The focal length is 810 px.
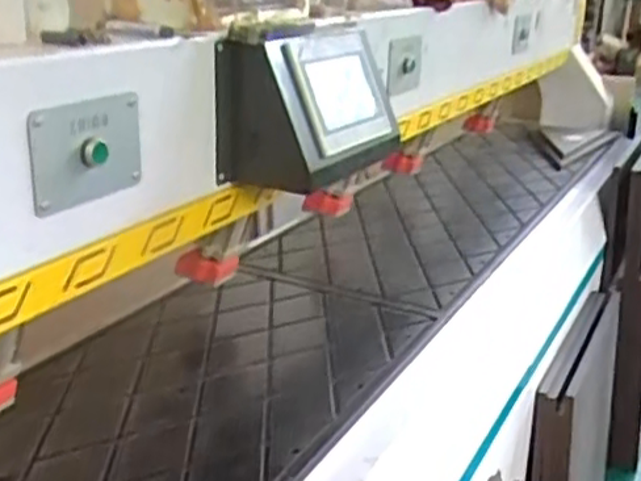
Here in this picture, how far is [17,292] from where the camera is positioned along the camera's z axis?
744mm

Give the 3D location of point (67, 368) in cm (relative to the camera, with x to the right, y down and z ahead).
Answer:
(-34.6, 17.5, 109.5)

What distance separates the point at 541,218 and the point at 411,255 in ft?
2.02

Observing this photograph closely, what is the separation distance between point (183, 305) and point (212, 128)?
1.472 ft

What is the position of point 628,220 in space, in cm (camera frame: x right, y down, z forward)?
(94.7, -6.3, 250.8)

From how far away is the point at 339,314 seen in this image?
4.378ft

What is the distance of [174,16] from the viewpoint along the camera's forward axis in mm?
922

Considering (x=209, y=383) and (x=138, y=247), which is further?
(x=209, y=383)

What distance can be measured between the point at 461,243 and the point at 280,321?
535 mm

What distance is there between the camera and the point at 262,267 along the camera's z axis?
1.48 metres

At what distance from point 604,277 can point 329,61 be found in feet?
5.25

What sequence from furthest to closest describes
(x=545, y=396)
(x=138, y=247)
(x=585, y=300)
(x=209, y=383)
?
(x=585, y=300) → (x=545, y=396) → (x=209, y=383) → (x=138, y=247)

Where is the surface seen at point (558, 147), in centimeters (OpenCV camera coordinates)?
(78.6, -30.6, 268.4)

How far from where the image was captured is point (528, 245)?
1.92 m

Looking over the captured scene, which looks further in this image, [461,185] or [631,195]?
[631,195]

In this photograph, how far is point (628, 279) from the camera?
240.3 cm

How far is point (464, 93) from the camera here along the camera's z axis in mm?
1964

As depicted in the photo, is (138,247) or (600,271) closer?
(138,247)

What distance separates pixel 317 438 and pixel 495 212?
1.05 metres

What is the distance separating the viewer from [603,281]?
232.8 centimetres

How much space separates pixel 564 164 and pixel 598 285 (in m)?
0.41

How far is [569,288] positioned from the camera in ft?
7.37

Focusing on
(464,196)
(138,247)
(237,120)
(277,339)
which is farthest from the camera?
(464,196)
